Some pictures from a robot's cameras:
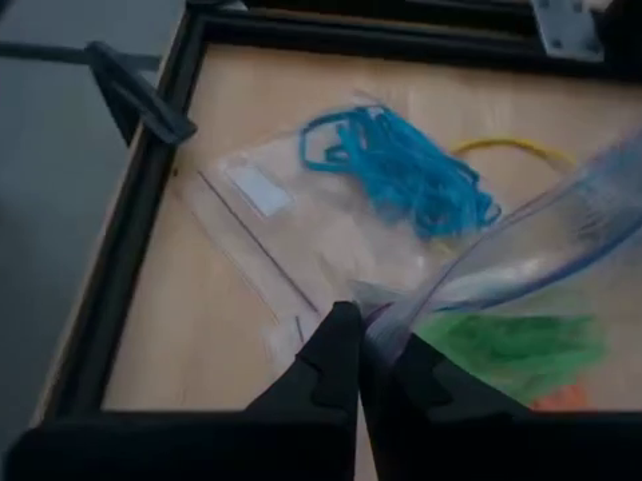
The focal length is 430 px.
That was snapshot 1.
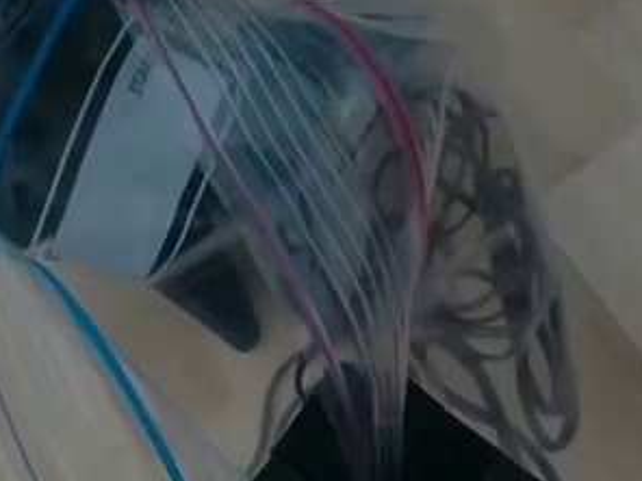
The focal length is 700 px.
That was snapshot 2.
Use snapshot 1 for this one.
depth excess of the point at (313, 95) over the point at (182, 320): 91 mm
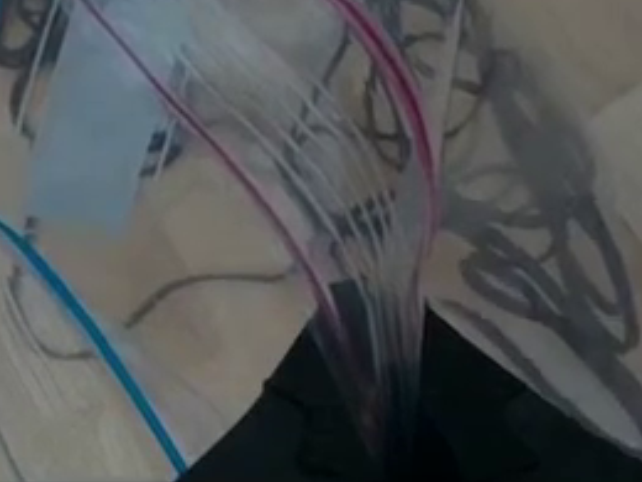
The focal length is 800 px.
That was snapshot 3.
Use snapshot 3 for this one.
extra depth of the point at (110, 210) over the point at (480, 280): 62 mm
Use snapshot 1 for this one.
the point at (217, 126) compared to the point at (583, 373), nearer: The point at (583, 373)
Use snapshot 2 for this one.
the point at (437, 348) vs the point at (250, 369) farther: The point at (250, 369)
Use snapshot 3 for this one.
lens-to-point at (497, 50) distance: 234 mm
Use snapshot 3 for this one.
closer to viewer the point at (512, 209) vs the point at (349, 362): The point at (349, 362)
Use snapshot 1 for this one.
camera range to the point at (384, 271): 255 mm
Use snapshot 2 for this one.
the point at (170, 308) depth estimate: 286 mm
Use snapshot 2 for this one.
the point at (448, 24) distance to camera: 243 mm
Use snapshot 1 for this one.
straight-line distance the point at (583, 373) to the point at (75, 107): 1417 mm
